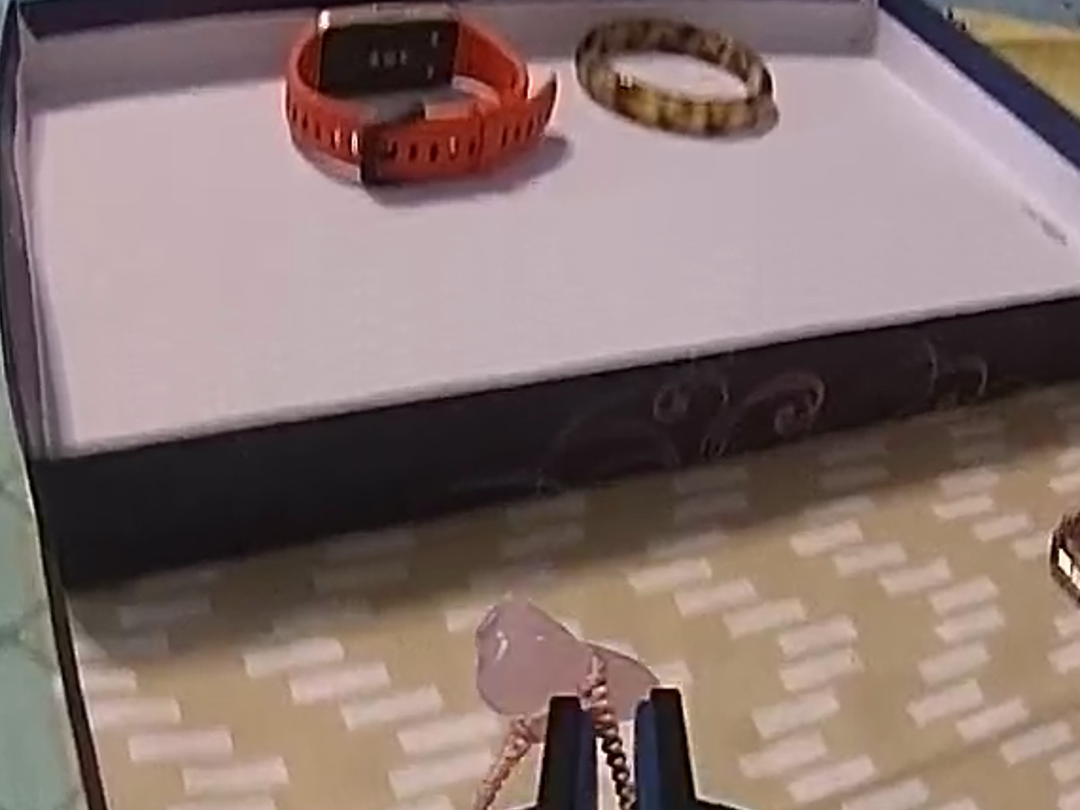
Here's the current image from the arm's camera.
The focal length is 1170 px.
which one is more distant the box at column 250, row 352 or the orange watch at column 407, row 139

The orange watch.

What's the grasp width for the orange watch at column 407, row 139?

Approx. 7.1 cm.

